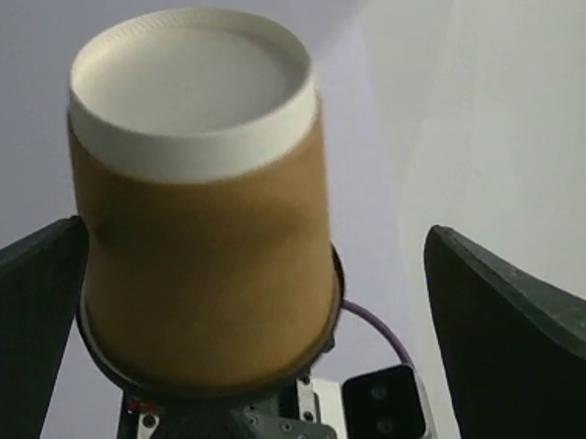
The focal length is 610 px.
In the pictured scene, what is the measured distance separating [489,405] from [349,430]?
0.231m

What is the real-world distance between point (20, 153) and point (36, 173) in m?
0.030

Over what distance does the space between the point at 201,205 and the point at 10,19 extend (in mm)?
697

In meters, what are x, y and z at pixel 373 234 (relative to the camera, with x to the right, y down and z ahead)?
(0.111, 0.020, 0.840)

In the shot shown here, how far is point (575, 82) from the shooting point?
3.105 ft

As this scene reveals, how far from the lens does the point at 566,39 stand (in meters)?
0.935

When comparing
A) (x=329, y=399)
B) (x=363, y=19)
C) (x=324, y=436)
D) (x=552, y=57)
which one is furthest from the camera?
(x=552, y=57)

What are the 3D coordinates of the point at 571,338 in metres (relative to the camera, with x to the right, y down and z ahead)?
(0.037, 0.016, 0.082)

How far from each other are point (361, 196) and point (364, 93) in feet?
0.467

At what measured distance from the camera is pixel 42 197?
2.366 feet

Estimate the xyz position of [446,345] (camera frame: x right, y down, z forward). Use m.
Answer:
(0.033, 0.027, 0.133)

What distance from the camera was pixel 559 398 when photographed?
8.1 cm

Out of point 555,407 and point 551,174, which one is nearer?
point 555,407

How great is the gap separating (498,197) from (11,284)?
2.969 ft

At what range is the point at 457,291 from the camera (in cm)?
12.5

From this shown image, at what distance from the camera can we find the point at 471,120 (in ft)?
2.989

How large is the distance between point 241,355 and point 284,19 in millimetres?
701

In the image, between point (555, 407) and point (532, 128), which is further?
point (532, 128)

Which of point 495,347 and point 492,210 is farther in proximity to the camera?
point 492,210

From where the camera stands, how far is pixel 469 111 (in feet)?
2.981

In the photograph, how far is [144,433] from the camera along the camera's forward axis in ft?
0.858

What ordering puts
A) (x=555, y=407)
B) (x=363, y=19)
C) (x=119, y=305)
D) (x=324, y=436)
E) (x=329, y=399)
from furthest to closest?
(x=363, y=19) > (x=329, y=399) > (x=324, y=436) > (x=119, y=305) > (x=555, y=407)

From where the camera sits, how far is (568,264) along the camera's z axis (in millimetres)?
974
